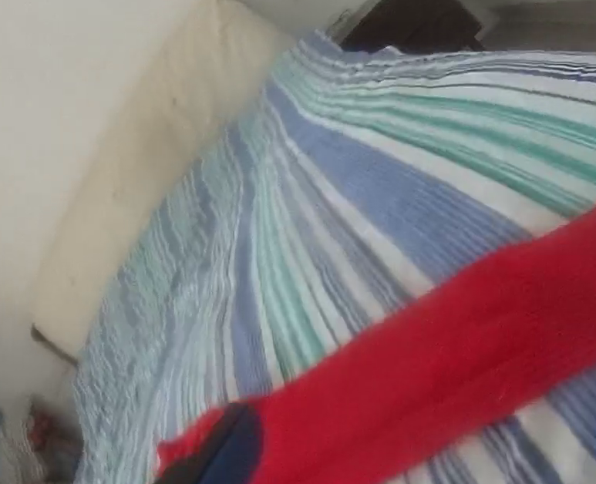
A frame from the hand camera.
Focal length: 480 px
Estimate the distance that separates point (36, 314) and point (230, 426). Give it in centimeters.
223.8 centimeters
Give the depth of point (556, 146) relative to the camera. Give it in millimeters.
219 millimeters
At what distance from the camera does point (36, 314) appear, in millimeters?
1956 millimeters
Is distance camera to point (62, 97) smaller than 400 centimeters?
yes
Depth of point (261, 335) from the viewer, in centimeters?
46.4 centimeters
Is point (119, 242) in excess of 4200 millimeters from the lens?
no
